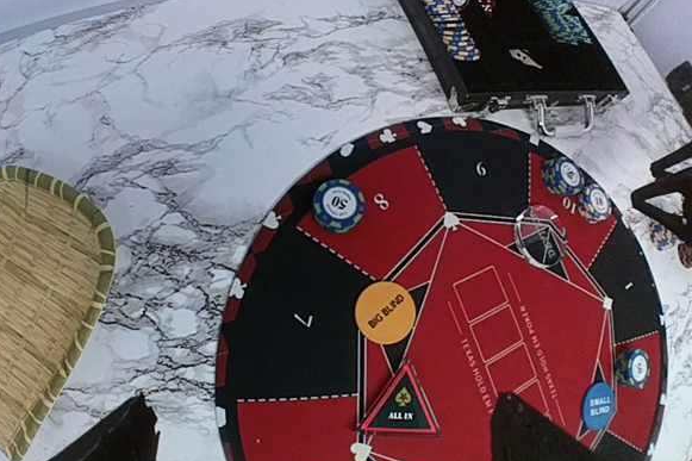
I'm wondering how far the blue disc at (599,405) is from the orange disc at (385,312).
(A) 0.163 m
(B) 0.374 m
(C) 0.108 m
(D) 0.247 m

(D)

Any idea how wide the orange disc at (385,312) is?
(A) 0.118 m
(B) 0.077 m
(C) 0.182 m
(D) 0.050 m

(D)

